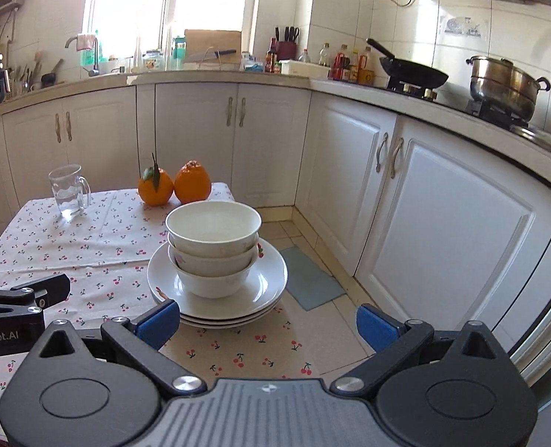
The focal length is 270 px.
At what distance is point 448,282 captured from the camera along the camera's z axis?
2.180 feet

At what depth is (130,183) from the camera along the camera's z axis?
1.211 metres

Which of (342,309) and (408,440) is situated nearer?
(408,440)

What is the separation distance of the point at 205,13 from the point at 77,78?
34.84 inches

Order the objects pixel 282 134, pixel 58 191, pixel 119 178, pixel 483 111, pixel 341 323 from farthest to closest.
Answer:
pixel 282 134 > pixel 119 178 > pixel 341 323 > pixel 483 111 > pixel 58 191

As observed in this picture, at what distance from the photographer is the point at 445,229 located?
2.202 feet

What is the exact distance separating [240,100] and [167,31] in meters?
0.737

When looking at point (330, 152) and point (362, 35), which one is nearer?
point (330, 152)

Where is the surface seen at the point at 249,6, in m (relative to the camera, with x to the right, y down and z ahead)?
(-0.158, -1.430, 1.387)

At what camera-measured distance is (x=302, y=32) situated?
4.511 ft

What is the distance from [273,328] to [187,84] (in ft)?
3.715

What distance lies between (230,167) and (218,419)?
1378mm

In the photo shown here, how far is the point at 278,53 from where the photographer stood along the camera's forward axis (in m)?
1.466

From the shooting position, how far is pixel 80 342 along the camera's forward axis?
59 millimetres

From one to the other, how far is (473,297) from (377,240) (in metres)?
0.434

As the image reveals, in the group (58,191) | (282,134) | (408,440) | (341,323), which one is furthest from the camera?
(282,134)

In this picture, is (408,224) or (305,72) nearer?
(408,224)

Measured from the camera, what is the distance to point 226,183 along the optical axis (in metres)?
1.400

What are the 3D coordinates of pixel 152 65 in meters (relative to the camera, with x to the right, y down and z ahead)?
(-0.681, -0.910, 1.261)

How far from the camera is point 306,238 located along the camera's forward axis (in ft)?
4.915

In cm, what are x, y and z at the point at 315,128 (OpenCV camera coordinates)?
(19.8, -47.1, 129.6)

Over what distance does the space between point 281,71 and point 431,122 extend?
920 mm

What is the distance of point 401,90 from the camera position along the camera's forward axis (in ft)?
3.035
